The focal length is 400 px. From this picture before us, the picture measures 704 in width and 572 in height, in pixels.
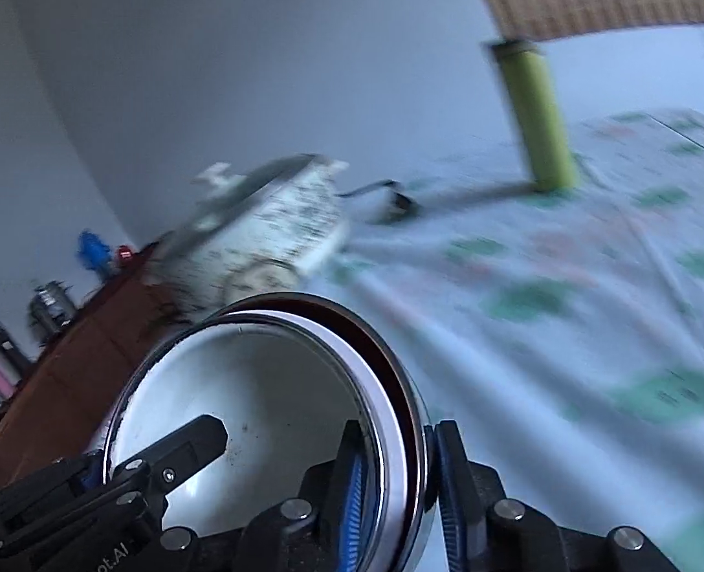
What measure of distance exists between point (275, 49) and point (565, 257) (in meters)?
1.82

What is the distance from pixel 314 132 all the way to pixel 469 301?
1.73 m

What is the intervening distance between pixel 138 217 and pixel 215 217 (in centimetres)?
239.9

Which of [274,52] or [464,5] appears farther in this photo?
[274,52]

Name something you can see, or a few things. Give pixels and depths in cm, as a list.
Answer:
- floral white cloth (651, 336): 19.2 cm

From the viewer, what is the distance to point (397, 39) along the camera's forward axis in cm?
149.0

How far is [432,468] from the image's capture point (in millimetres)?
98

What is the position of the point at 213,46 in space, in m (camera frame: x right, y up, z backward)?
(-0.729, 1.226, -1.670)

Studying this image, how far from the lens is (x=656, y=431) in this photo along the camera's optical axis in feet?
0.48

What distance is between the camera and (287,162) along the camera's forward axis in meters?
0.52

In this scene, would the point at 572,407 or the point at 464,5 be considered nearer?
the point at 572,407

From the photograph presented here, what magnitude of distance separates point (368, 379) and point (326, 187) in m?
0.44

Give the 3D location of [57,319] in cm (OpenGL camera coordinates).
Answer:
(-154.2, -11.8, -164.7)

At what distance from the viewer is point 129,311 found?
1993 millimetres

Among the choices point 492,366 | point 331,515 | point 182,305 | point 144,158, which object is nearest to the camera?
point 331,515

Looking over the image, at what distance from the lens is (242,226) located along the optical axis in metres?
0.43

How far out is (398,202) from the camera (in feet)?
1.72

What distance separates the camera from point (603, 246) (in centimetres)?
28.5
